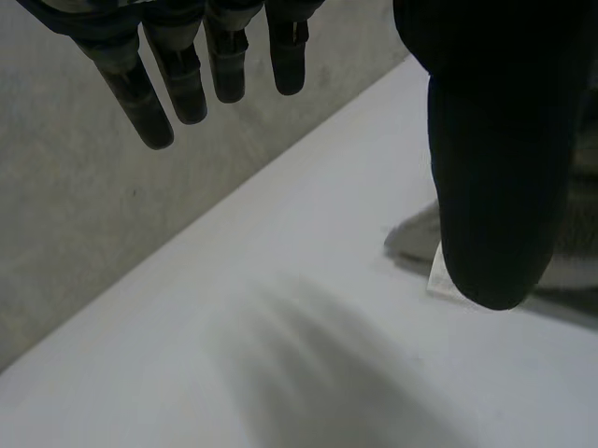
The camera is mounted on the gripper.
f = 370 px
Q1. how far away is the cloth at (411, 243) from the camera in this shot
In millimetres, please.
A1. ~296 mm.

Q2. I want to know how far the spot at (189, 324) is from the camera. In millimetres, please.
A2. ~375 mm.

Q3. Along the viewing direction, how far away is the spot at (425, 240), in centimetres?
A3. ~28.9 cm.

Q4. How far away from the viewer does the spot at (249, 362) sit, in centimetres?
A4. ~28.3 cm.

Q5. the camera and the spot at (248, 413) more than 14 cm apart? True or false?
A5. True.

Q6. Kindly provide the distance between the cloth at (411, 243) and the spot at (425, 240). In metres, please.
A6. ~0.012 m.

